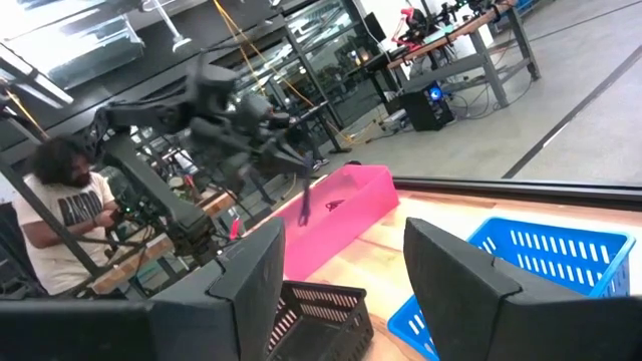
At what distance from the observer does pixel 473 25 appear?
9.613 feet

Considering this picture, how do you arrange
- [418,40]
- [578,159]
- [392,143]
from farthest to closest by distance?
[392,143] > [418,40] > [578,159]

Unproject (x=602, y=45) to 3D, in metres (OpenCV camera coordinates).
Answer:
(2.645, -1.242, 3.025)

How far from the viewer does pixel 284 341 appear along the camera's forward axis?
0.410m

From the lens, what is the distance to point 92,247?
169.0 cm

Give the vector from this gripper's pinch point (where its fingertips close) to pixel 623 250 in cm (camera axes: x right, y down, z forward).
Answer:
(18.6, 2.8, 10.0)

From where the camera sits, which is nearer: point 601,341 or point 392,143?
point 601,341

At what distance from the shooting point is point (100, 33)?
3.606m

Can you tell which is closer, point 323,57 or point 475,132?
point 475,132

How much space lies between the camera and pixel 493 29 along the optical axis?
3.663 meters

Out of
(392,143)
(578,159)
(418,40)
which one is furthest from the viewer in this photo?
(392,143)

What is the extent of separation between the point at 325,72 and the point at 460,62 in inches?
84.63

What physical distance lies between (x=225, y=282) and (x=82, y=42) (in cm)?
457.2

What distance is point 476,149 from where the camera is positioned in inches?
101.95

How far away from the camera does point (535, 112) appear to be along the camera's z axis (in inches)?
102.82

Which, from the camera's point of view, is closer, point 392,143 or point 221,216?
point 221,216

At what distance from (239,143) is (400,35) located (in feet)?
11.928

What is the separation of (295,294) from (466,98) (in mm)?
3765

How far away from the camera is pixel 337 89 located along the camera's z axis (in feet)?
16.197

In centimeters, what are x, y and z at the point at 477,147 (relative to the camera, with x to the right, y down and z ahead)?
(127.8, -24.8, 262.5)

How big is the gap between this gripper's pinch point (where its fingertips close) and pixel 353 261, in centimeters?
40.1

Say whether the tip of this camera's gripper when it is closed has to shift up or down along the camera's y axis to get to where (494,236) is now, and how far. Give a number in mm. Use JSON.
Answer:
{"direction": "down", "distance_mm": 36}

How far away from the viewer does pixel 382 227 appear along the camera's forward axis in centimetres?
53.6

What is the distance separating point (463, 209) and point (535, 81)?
136.95 inches

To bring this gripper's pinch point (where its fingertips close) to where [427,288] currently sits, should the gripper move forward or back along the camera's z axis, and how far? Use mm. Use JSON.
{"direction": "back", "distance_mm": 21}

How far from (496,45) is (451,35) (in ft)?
2.813

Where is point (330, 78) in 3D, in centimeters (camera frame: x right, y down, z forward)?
(16.8, -149.2, 488.4)
